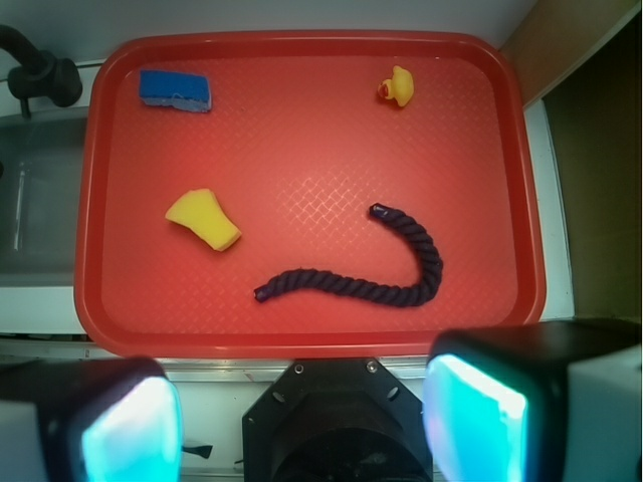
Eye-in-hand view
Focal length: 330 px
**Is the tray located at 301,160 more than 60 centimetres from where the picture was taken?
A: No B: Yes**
A

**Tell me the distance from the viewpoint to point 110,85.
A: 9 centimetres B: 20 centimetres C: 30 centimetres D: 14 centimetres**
C

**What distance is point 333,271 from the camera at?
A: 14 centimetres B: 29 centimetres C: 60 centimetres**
B

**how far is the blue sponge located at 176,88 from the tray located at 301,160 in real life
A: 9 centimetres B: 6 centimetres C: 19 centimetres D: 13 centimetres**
D

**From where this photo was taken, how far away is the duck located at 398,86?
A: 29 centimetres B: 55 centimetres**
A

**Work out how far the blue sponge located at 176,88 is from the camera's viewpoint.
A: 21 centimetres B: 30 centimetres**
B

